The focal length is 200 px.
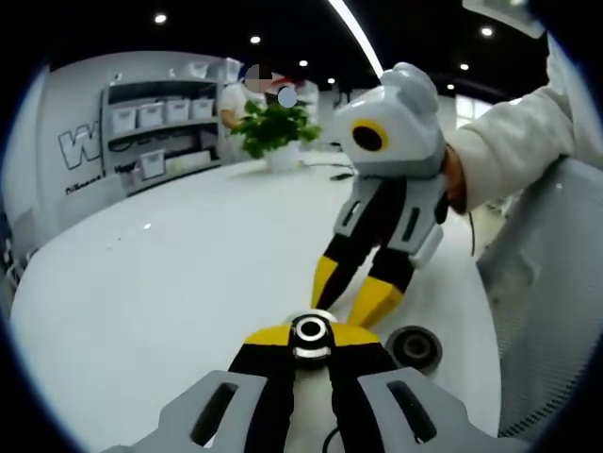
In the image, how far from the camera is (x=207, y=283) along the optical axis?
0.622 feet

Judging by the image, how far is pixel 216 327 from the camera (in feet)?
0.456

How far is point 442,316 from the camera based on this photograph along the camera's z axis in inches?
5.39

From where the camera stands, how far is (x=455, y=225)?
305 millimetres

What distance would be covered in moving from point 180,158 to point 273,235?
7.794 ft

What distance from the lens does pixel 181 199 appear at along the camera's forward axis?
1.657 ft

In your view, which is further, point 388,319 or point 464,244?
point 464,244

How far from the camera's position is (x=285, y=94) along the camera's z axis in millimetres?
3021

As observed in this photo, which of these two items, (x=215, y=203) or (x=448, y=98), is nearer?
(x=215, y=203)

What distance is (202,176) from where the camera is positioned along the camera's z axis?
0.861 metres

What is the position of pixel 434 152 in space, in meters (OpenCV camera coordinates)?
(0.087, -0.053, 0.107)

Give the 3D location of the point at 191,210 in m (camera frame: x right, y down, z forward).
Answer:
(-0.267, -0.047, 0.406)

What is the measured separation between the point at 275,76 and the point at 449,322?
14.593ft

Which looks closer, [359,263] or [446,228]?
[359,263]

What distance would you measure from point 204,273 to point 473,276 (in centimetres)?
32.0

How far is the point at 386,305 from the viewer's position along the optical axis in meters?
0.114

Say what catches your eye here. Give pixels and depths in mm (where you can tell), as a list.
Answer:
- potted plant [274, 127]: 659 mm
- white table [171, 284]: 182 mm
- metal wheel [311, 330]: 108 mm
- chair [546, 312]

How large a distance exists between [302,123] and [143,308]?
0.733 metres
